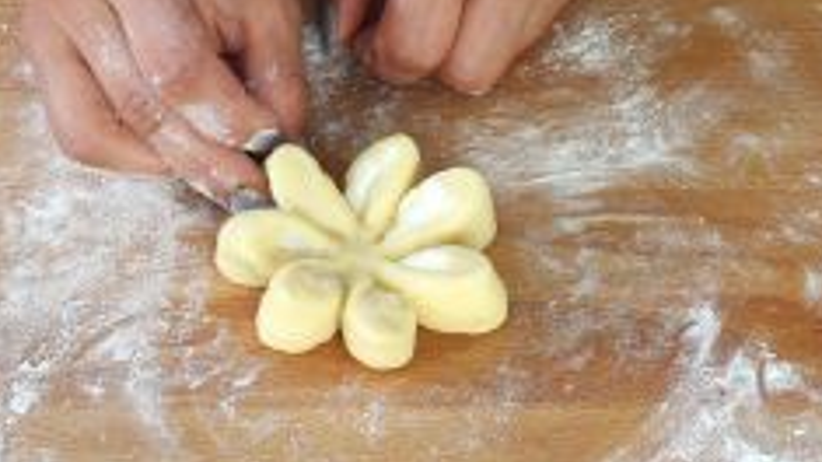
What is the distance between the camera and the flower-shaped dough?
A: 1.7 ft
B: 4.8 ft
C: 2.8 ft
B

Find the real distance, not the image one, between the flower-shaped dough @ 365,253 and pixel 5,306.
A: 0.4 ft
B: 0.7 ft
A

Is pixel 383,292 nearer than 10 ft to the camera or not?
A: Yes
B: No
A

